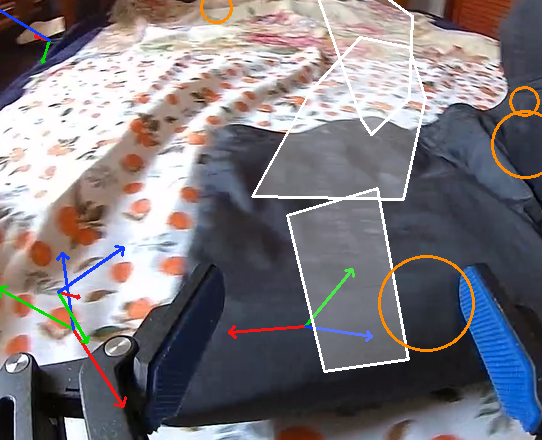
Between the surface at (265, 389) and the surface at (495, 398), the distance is 12.6 centimetres.
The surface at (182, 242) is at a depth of 28.9 centimetres.
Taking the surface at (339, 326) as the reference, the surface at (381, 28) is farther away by 104.1 centimetres.
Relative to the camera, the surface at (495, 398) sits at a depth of 16.6 centimetres.
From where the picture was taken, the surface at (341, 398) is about 14.9 centimetres away.
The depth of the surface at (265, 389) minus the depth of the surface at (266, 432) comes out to -2.4 centimetres.
